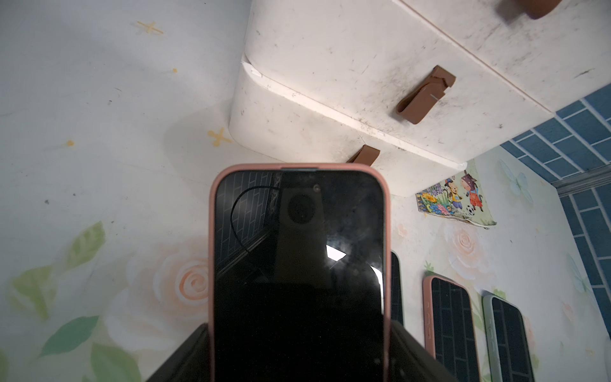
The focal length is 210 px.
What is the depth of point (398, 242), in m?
0.274
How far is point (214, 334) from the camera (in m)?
0.081
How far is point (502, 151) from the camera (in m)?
0.521
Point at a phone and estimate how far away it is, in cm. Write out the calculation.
Position in the image: (300, 255)
Edges: (210, 272), (389, 272)
Apparent size = 389 - 210 = 179 px
Physical size: about 6.9 cm
Distance = focal length * physical size / apparent size = 210 * 6.9 / 179 = 8.1 cm
